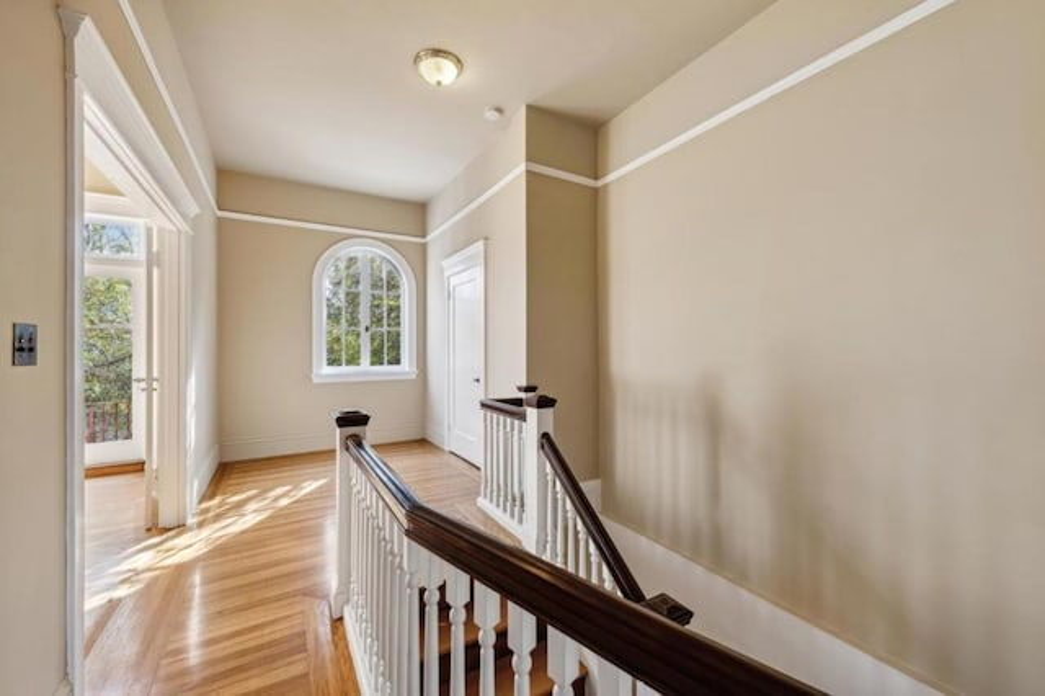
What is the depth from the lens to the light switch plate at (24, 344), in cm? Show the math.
Opposite edges: (24, 322), (24, 366)
Physical size parallel to the image plane ≈ 11.5 cm
Apparent size = 366 - 322 = 44 px
Focal length ≈ 430 px
Depth = focal length × physical size / apparent size = 430 × 11.5 / 44 = 112.4 cm
